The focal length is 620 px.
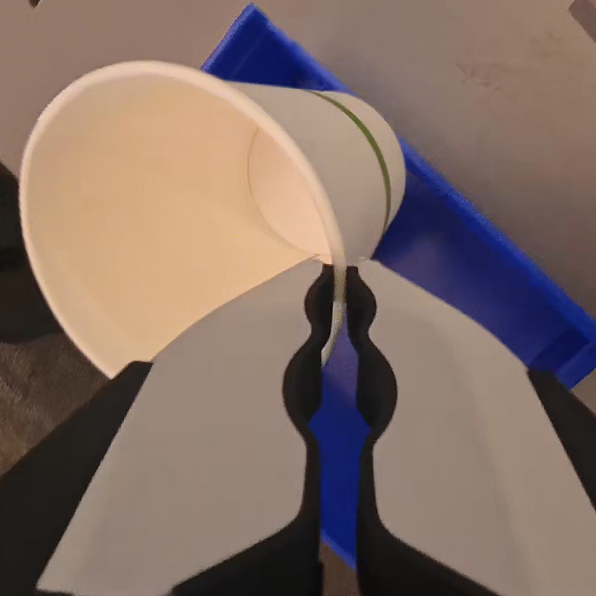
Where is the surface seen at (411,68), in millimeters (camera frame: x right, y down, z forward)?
(80, -156, 423)

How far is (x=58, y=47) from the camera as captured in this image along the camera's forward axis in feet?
1.643

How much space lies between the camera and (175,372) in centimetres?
9.4

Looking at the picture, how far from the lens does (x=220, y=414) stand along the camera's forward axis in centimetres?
8.6

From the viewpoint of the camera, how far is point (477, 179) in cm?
42.2

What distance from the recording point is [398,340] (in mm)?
100

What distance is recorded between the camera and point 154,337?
0.171 m

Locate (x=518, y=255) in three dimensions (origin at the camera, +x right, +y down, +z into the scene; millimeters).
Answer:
(120, -22, 324)

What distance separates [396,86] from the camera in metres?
0.428

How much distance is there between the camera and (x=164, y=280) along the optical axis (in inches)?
6.88

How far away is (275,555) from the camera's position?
0.222 feet
